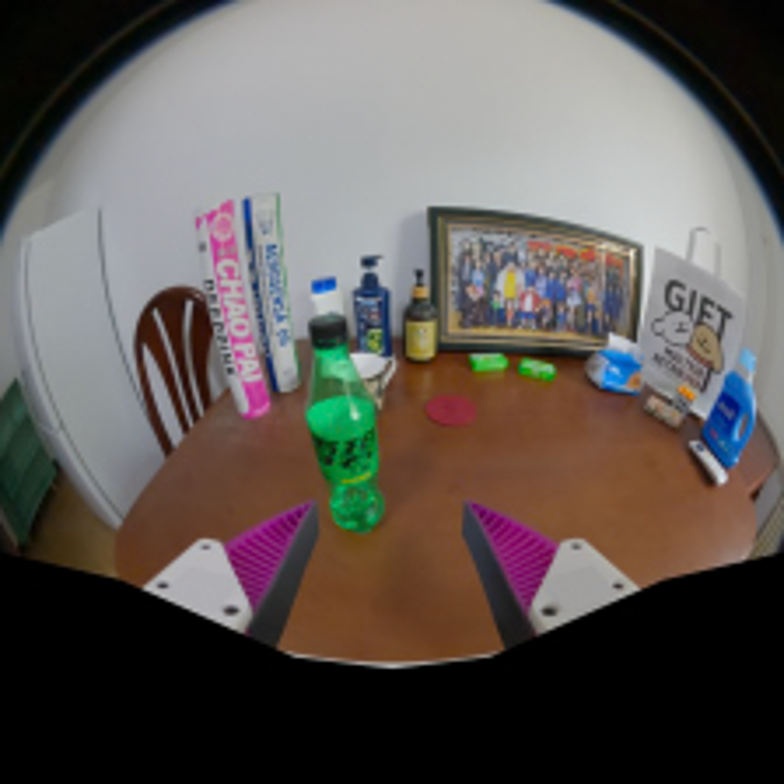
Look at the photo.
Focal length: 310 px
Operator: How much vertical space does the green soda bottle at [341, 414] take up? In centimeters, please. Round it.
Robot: Approximately 24 cm
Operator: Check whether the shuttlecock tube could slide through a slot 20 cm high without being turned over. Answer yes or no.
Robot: No
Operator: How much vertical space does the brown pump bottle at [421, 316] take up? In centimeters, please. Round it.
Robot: Approximately 17 cm
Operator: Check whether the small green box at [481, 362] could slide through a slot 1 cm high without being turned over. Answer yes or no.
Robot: No
